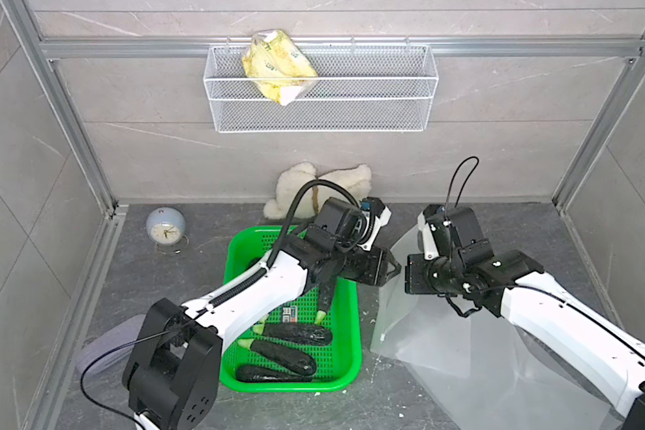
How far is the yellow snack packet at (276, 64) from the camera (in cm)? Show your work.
Opposite edges: (252, 40), (299, 87)
True size ≈ 12.4 cm
Size in the image = √((299 - 252)² + (87 - 40)²) = 66 px
Focal length ≈ 480 px
Depth = focal length × true size / size in the image = 480 × 12.4 / 66 = 90.2 cm
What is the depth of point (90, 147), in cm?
112.5
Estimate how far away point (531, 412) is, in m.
0.888
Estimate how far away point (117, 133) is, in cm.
110.9
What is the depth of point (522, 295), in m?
0.563
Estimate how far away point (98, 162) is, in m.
1.168
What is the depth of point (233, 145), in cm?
114.0
